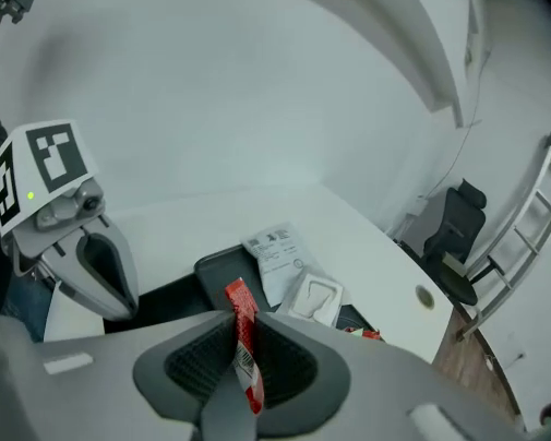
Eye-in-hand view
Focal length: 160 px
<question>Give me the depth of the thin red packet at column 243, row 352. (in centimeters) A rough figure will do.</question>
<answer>It's 9cm away.</answer>
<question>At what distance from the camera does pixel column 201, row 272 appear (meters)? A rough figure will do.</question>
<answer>Around 0.18m.</answer>
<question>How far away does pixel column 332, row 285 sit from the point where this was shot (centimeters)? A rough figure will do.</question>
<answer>About 17cm.</answer>
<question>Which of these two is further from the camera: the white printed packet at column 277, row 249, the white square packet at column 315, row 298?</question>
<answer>The white printed packet is further away.</answer>
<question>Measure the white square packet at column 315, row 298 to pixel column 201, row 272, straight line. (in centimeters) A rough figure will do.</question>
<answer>I'd say 13cm.</answer>
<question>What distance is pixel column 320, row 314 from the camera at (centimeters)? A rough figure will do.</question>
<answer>15cm from the camera.</answer>
